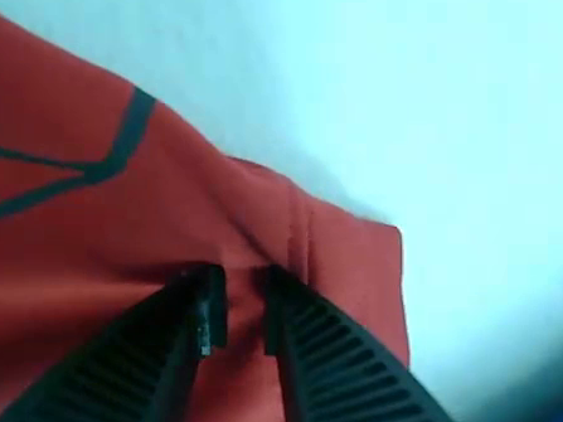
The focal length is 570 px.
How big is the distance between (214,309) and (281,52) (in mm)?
58

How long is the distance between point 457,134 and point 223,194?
0.185 feet

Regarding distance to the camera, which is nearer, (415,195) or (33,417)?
(33,417)

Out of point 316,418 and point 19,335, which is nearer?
point 316,418

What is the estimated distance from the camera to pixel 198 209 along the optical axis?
12.6 centimetres

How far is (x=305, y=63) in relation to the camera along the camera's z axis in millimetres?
126

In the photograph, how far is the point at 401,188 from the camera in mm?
138

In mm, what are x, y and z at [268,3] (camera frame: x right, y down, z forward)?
(-3, -44, 122)

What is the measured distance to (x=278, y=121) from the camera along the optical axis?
0.129 metres

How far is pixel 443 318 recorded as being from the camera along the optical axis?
14.9cm

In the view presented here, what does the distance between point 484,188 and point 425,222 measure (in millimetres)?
16

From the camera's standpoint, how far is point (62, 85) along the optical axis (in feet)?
0.372

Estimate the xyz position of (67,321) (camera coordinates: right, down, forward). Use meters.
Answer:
(-0.049, 0.025, 0.129)

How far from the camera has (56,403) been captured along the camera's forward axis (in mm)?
86

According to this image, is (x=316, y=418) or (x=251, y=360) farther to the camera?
(x=251, y=360)

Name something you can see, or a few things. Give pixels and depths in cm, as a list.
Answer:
- red shirt [5,281]: 12.3 cm

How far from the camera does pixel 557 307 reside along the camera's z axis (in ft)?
0.501
